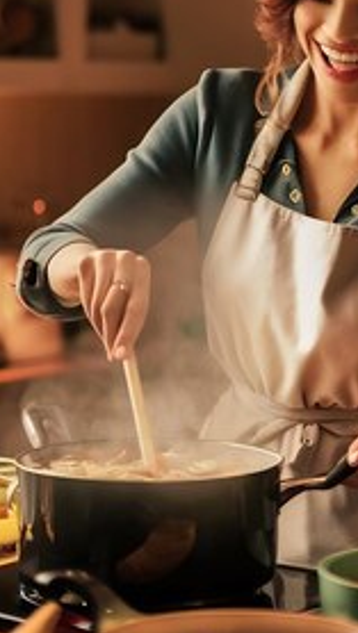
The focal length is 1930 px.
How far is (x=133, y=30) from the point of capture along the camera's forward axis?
5393 millimetres

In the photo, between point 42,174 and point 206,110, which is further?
point 42,174

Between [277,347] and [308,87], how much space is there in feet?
1.13

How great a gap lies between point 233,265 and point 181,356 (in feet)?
6.67

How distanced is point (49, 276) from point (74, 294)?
6cm

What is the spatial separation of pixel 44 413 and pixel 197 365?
3.48 ft

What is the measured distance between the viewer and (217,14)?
5381mm

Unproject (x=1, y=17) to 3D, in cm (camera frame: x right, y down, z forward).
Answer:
(-47, -78, 503)

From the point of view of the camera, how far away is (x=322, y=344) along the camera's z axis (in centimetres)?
241

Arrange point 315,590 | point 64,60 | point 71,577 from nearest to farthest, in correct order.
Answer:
point 71,577, point 315,590, point 64,60

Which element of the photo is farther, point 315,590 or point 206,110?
point 206,110

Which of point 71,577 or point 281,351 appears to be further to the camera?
point 281,351

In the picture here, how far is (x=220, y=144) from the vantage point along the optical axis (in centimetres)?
254

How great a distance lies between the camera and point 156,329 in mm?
4952

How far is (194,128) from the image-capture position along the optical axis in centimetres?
254

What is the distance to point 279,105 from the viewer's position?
2491 mm

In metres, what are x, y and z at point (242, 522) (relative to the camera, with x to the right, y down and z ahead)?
(0.06, 0.18, 1.72)

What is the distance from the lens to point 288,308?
8.10 ft

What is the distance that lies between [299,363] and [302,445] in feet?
0.33

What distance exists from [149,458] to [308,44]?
706mm

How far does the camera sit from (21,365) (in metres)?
4.86

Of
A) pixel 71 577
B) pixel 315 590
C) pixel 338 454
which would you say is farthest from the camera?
pixel 338 454

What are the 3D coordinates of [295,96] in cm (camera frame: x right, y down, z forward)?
(15, -28, 248)
